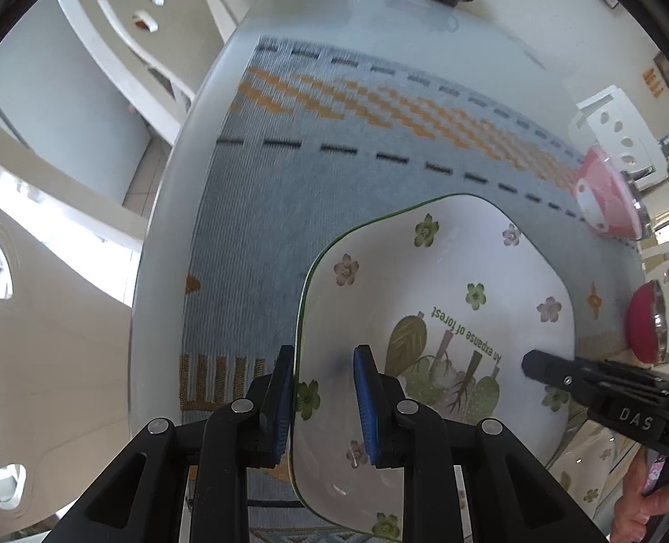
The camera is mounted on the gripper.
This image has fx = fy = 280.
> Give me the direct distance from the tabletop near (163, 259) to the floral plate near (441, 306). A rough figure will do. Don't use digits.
one hundred sixty-one millimetres
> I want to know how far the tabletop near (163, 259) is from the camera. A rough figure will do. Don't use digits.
one hundred forty millimetres
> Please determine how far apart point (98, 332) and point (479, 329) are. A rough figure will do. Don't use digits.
three hundred ten millimetres
